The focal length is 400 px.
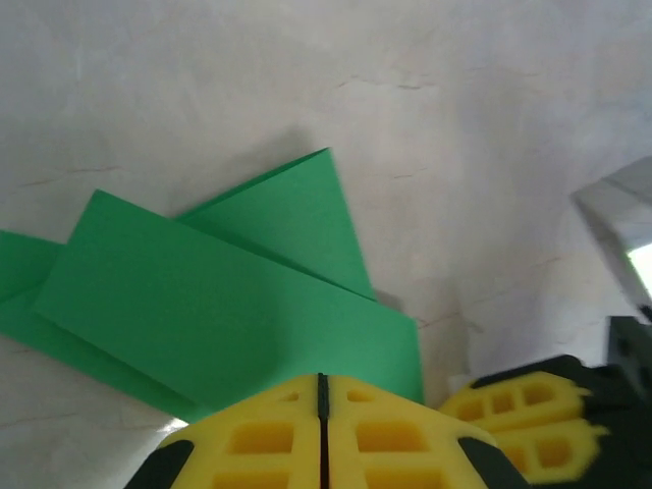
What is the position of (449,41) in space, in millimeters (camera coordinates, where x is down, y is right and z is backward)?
(-68, 43, -132)

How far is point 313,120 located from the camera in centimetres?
10.6

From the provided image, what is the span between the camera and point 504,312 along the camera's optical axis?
0.174 meters

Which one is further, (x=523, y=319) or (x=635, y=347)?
(x=523, y=319)

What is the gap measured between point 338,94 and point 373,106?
13 mm

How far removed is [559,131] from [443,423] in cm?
16.6

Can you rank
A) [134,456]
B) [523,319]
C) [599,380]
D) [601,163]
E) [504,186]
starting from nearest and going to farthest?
1. [134,456]
2. [599,380]
3. [504,186]
4. [523,319]
5. [601,163]

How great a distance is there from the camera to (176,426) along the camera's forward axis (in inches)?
3.71

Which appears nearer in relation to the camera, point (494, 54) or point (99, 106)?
point (99, 106)

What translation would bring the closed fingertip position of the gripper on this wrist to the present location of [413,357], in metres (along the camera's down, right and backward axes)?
(0.001, 0.030, -0.038)

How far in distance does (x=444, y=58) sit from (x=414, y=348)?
3.79 inches

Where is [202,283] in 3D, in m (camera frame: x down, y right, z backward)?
(0.008, -0.024, -0.081)

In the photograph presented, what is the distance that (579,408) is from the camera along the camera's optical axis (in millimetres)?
120

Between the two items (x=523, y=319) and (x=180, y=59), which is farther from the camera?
(x=523, y=319)

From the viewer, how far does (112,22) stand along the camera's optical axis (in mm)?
77

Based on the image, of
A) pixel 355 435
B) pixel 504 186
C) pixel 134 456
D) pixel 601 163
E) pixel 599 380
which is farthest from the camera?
pixel 601 163

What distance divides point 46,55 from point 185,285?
0.049 metres

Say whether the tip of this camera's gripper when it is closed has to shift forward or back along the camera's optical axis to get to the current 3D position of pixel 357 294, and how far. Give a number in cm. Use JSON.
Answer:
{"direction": "forward", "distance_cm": 2.3}

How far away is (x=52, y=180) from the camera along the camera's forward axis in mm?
74

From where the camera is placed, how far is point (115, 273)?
7.4cm

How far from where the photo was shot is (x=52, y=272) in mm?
70

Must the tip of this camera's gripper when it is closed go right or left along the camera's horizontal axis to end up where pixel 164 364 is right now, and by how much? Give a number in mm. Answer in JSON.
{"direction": "left", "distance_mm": 32}

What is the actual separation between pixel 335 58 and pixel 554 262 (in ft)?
0.502

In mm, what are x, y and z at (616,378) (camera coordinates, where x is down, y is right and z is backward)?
(43, 95, -127)

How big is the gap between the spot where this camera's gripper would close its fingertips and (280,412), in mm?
23

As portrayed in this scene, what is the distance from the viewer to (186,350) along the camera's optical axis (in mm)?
81

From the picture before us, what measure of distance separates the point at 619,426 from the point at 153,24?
153 mm
